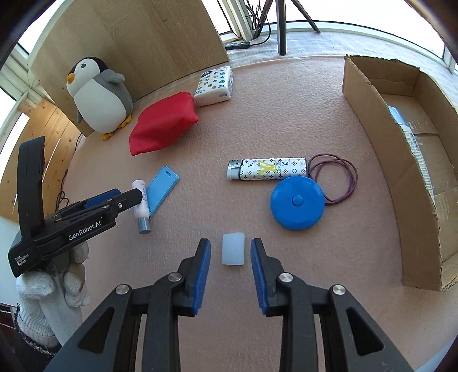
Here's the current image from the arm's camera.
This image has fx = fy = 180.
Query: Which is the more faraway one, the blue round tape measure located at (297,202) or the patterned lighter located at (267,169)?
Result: the patterned lighter
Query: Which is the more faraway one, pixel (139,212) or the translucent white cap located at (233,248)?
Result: pixel (139,212)
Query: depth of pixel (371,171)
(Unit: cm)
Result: around 14.0 cm
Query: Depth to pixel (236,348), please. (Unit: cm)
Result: around 13.1 cm
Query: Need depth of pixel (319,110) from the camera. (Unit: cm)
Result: around 18.2 cm
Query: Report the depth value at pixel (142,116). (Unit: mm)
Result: around 229 mm
